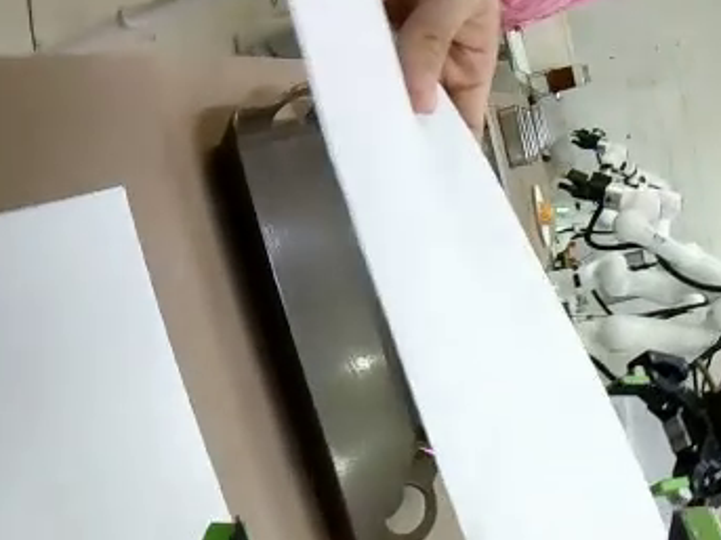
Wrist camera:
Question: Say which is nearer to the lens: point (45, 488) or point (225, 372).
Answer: point (45, 488)

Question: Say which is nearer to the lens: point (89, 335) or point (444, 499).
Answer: point (89, 335)

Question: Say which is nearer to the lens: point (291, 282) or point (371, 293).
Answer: point (291, 282)

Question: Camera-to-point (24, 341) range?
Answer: about 32.6 centimeters

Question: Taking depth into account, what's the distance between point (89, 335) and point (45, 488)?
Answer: about 8.5 centimeters

